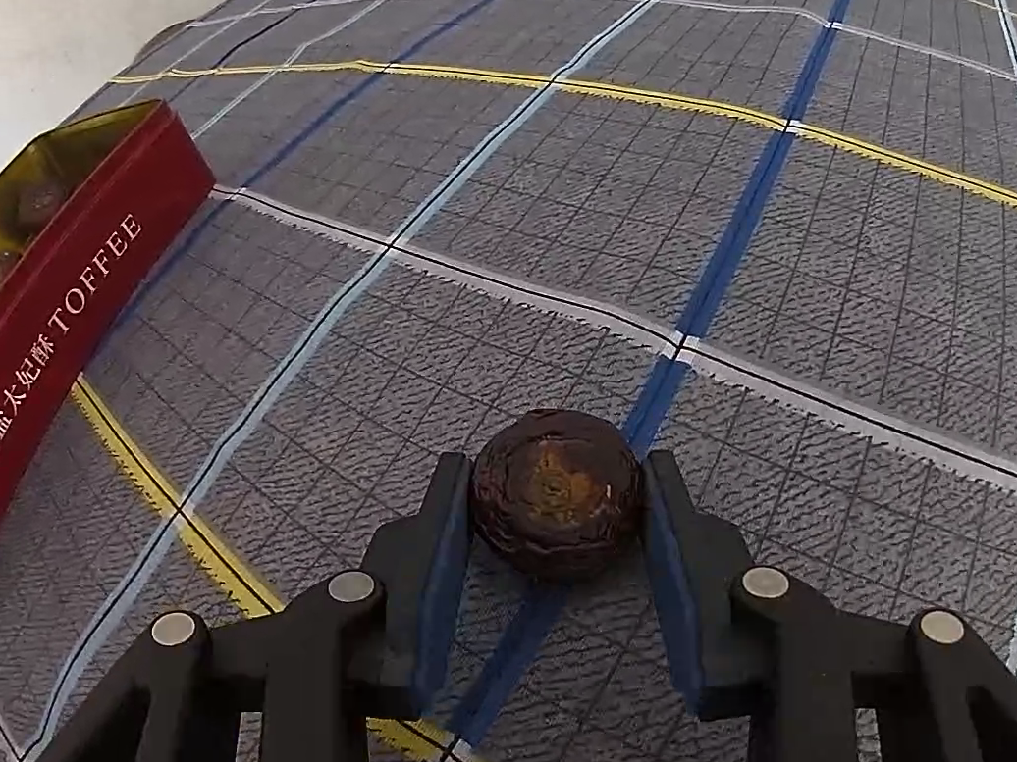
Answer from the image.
the dark wrinkled fruit located at x=556, y=484 grip opening (centimetres): 3
range to the dark wrinkled fruit located at x=556, y=484 (centimetres): 11
